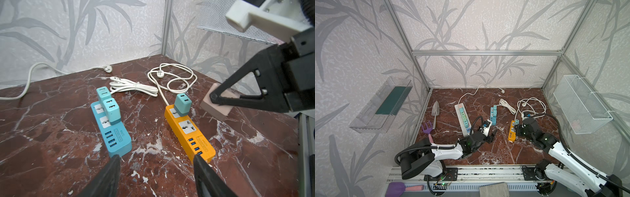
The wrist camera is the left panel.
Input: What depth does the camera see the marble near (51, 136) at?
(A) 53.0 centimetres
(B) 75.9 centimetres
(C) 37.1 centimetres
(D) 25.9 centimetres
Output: (D) 25.9 centimetres
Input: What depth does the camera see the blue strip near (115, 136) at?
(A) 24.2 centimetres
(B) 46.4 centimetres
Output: (A) 24.2 centimetres
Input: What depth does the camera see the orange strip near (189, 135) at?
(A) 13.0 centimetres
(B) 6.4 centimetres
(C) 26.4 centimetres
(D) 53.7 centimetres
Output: (C) 26.4 centimetres
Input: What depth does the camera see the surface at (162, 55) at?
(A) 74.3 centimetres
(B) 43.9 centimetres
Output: (A) 74.3 centimetres
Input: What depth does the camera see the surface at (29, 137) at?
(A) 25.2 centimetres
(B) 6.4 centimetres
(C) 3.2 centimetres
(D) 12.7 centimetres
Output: (A) 25.2 centimetres
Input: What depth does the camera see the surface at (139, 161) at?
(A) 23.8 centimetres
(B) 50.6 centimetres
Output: (A) 23.8 centimetres
